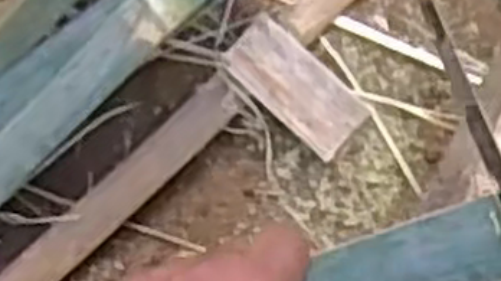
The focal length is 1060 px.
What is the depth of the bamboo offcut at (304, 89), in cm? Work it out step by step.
Opposite edges: (237, 39), (349, 140)
Physical size ≈ 8.7 cm
Size in pixels = √((349 - 237)² + (140 - 39)²) = 151 px
Depth = focal length · physical size / size in pixels = 1060 · 8.7 / 151 = 61.1 cm
